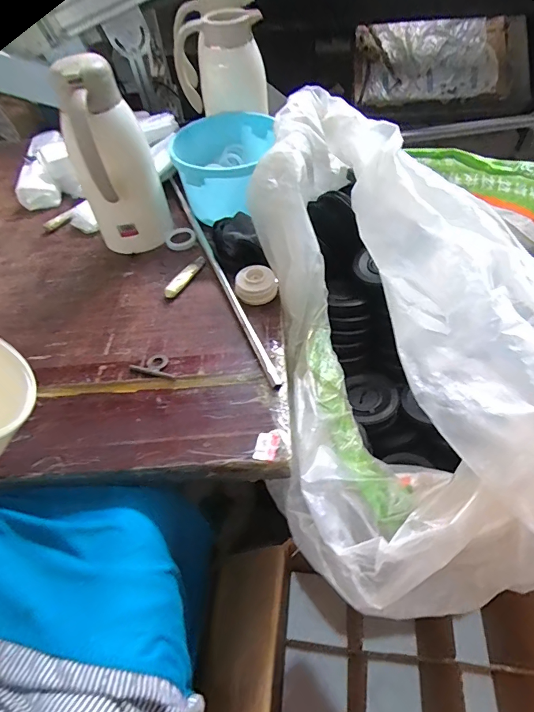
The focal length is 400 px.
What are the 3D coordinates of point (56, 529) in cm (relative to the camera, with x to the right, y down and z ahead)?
(-25.4, 20.9, 47.7)

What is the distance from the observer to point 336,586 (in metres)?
0.43

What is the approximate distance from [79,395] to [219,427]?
198mm

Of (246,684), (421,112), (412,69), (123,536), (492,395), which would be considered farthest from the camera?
(412,69)

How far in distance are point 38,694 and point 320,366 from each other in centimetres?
47.2

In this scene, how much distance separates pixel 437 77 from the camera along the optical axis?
1.80 meters

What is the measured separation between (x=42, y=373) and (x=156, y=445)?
0.655 ft

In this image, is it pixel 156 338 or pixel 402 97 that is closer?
pixel 156 338

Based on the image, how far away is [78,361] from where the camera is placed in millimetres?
556

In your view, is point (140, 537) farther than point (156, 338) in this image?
No

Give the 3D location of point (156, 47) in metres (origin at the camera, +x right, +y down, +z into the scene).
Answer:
(-0.296, -0.825, 1.061)

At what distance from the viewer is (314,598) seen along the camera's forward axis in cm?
70.3

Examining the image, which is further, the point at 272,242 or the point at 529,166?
the point at 529,166

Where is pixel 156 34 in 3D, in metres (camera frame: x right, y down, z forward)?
(-0.291, -0.845, 1.043)

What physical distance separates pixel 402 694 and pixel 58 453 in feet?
2.12

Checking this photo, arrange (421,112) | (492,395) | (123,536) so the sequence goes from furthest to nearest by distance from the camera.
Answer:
(421,112) → (123,536) → (492,395)

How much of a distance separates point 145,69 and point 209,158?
497 mm

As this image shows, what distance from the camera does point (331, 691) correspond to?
63.7 cm

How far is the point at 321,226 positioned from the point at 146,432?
1.658ft

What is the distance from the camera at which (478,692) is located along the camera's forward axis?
0.64 metres

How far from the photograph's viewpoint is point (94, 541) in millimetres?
460

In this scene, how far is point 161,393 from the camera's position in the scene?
531mm

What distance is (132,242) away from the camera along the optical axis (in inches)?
25.88
